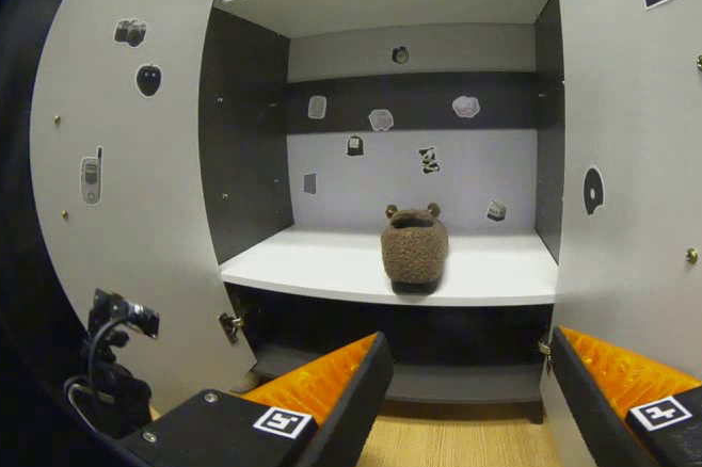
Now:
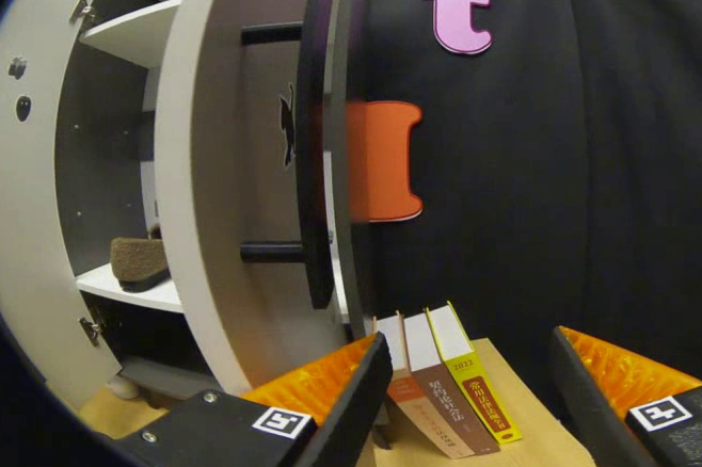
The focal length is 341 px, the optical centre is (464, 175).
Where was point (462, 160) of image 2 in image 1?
hidden
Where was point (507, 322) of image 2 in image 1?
hidden
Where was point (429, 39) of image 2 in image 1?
hidden
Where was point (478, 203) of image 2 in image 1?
hidden
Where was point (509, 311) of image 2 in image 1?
hidden
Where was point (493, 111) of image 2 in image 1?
hidden
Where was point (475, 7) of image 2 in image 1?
out of view
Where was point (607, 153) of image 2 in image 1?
out of view
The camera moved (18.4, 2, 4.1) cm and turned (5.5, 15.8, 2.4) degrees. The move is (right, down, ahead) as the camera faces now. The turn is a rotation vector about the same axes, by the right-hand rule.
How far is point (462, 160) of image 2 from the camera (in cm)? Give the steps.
Same point in image 1: hidden, so can't triangulate
Depth by eye ≈ 89.6 cm
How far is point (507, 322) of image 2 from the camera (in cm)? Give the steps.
Same point in image 1: hidden, so can't triangulate
Depth by eye ≈ 92.2 cm
